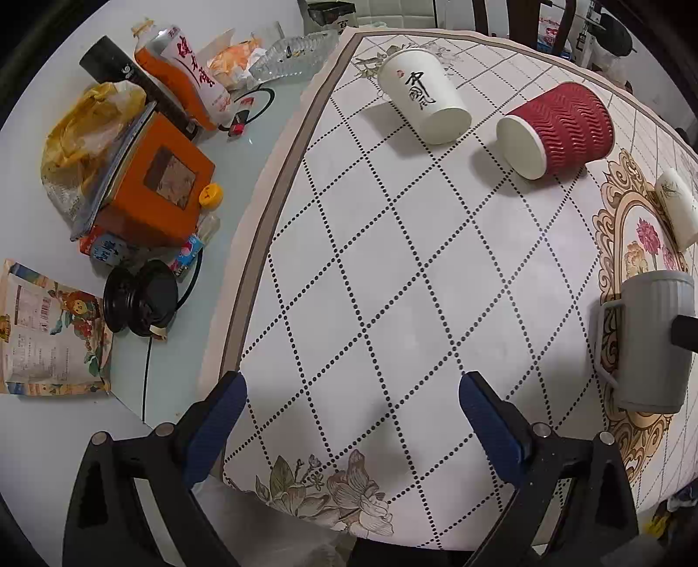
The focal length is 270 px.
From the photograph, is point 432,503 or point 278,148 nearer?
point 432,503

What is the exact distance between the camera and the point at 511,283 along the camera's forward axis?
180mm

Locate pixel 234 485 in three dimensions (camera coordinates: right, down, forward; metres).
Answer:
(-0.111, 0.180, 0.188)

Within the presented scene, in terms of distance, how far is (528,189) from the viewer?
0.191 m

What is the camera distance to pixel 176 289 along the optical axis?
0.248 m

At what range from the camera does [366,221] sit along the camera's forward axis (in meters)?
0.217

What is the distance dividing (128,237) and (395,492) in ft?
1.232

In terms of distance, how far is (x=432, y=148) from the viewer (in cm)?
22.0

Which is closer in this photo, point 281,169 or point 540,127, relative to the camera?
point 540,127

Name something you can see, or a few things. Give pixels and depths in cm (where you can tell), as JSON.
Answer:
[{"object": "black cable reel", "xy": [140, 301]}, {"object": "orange box", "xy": [153, 188], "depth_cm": 19.6}, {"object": "yellow bag", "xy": [87, 131]}]

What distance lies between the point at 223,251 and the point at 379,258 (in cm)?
16.1

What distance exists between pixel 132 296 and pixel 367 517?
0.346 m

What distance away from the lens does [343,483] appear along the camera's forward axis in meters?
0.173

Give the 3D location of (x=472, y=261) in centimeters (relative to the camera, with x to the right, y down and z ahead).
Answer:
(9.4, -2.6, 19.1)

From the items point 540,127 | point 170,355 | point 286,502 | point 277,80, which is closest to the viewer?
point 540,127

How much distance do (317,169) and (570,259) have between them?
0.249 metres

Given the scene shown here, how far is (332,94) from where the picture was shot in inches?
10.46

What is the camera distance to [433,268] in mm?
196
